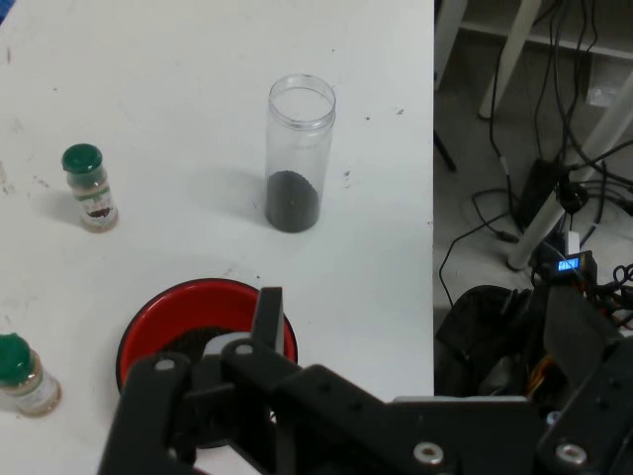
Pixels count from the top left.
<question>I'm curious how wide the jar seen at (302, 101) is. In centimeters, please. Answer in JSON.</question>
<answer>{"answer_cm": 6.1}</answer>
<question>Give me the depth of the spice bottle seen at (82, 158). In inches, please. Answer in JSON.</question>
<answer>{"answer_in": 22.7}</answer>
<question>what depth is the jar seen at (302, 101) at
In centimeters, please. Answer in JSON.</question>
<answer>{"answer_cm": 55.9}</answer>
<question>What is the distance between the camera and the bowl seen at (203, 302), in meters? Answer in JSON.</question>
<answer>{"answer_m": 0.575}</answer>
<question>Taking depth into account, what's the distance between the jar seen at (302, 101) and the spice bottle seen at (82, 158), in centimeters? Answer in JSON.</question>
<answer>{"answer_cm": 21.7}</answer>
